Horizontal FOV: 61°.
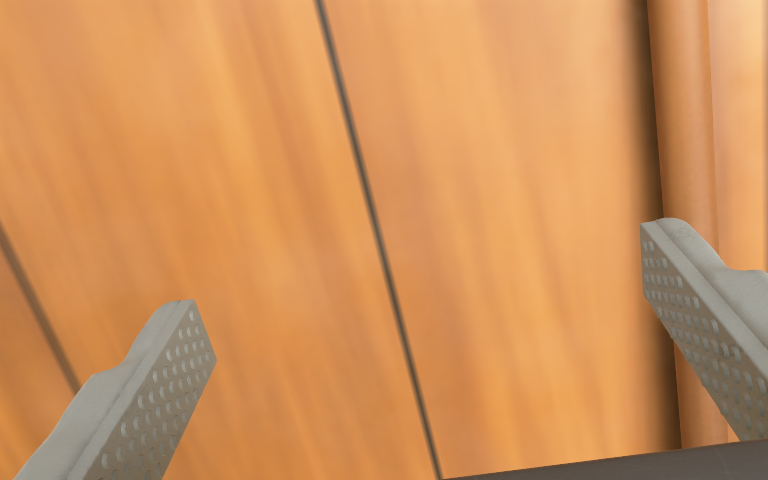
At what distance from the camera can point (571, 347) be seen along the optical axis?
9.41 inches

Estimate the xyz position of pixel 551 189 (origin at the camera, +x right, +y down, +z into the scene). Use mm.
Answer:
(56, -17, 215)

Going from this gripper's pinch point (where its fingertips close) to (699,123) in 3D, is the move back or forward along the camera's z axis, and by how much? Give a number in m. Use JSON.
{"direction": "forward", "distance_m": 0.024}

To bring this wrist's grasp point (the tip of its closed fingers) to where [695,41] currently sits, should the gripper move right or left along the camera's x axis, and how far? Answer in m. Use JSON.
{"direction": "right", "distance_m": 0.079}

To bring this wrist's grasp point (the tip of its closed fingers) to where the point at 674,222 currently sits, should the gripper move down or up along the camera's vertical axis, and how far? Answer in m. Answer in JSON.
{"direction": "up", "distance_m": 0.018}

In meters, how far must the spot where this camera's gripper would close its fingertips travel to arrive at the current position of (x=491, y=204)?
0.066

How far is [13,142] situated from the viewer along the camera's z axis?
0.215 m

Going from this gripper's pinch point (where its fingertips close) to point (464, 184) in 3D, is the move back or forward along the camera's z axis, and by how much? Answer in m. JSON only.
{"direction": "forward", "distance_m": 0.052}

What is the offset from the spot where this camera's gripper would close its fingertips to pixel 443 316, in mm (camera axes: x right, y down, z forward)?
(14, 14, 72)

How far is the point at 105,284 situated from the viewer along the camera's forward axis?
235 millimetres

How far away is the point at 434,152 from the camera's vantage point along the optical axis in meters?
0.212

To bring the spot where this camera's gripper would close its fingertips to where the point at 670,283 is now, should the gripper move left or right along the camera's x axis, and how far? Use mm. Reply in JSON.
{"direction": "right", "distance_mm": 52}

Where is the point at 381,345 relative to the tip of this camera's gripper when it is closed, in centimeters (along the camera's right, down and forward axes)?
(-0.9, 2.5, 7.7)

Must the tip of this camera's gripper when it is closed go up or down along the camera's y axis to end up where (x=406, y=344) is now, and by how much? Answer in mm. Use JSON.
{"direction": "down", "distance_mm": 25}

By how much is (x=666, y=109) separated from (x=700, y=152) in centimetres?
1.6

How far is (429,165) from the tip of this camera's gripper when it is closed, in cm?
6.3

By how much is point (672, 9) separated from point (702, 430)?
14.3cm

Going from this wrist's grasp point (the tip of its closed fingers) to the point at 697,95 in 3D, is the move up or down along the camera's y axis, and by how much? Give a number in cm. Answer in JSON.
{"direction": "up", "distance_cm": 5.5}

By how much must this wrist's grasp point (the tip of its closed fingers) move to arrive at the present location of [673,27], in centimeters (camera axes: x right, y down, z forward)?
(7.2, -7.3, 1.6)
